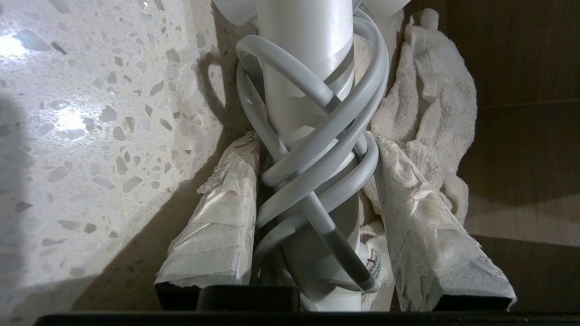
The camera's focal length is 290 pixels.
Along the viewing direction, how far away is the crumpled cream towel at pixel (435, 104)?
[1] 179 mm [2] 294 mm
2
Is the hair dryer at pixel (308, 81) more distant from the camera than 150 mm?
[1] No [2] Yes
1
Distance between the crumpled cream towel at pixel (435, 104) and the hair dryer at pixel (308, 81) please
[1] 1758 mm [2] 247 mm [3] 914 mm [4] 476 mm
2
Relative to the camera, is the speckled stone countertop at pixel (99, 112) nearer than pixel (519, 79)?
[1] Yes [2] No
1
how far away is pixel (394, 61) from the camera in this shot
[1] 326 mm [2] 179 mm
1
Where along the depth axis is pixel (166, 178), counting from the camera?
[1] 94 mm [2] 185 mm
1
